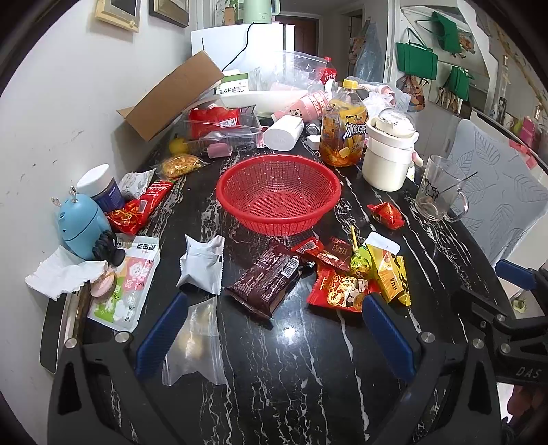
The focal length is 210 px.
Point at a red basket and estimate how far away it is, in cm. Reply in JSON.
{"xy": [278, 195], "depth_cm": 36.3}
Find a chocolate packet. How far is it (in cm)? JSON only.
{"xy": [261, 288], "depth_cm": 21.7}
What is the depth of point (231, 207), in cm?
25.1
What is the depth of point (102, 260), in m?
0.23
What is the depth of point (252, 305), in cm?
21.2
